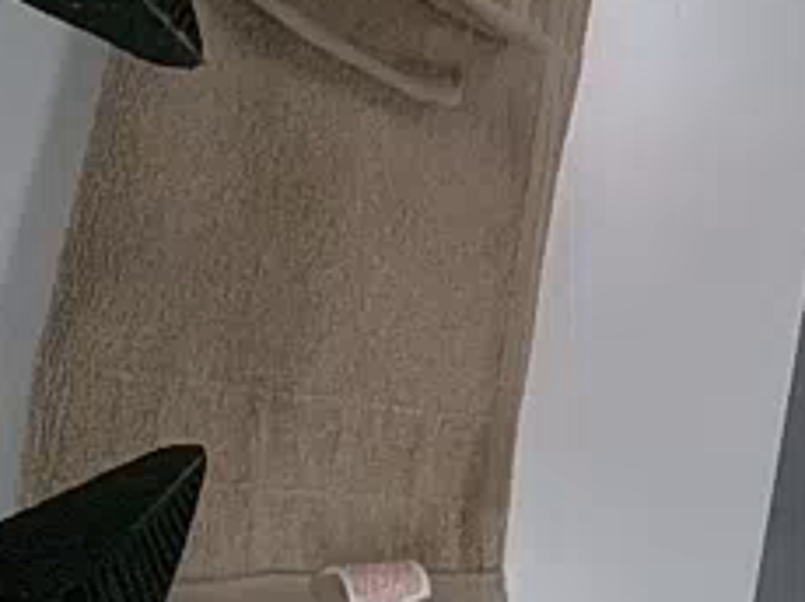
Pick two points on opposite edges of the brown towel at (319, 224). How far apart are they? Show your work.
True size ≈ 16.1 cm
Endpoints: (82, 190), (536, 257)
Size in pixels = sqrt((536 - 82)^2 + (257 - 190)^2) = 459 px
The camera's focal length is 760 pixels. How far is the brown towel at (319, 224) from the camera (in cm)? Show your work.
Distance from the camera = focal length * true size / size in pixels = 760 * 16.1 / 459 = 26.7 cm
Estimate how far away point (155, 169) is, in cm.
22.3
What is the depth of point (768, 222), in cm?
40.0
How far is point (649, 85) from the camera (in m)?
0.359
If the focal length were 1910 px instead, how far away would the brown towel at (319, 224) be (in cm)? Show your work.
Distance from the camera = focal length * true size / size in pixels = 1910 * 16.1 / 459 = 67.0 cm
